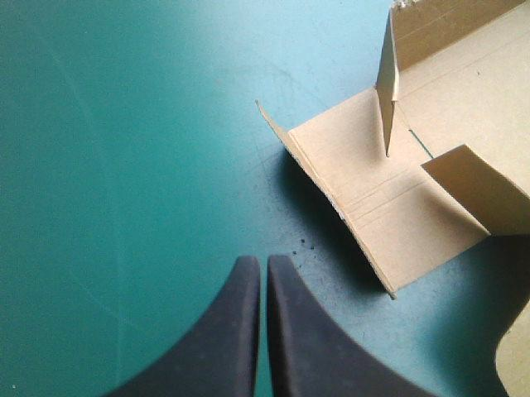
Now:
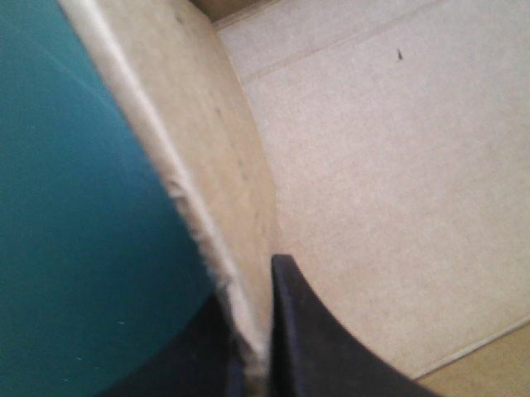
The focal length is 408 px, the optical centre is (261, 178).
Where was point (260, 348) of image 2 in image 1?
moved
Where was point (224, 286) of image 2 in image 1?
moved
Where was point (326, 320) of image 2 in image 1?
on the gripper
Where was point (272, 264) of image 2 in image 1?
on the gripper
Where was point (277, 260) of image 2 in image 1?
on the gripper
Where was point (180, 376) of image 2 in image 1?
on the gripper
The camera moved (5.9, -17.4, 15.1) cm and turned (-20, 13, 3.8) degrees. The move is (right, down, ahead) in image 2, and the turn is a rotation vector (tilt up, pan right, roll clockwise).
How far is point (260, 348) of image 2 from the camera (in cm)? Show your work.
Match in image 1: it moved, so can't triangulate
Depth by eye ≈ 7.7 cm
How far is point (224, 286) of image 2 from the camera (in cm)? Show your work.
Match in image 1: it moved, so can't triangulate
Depth by eye ≈ 7.6 cm
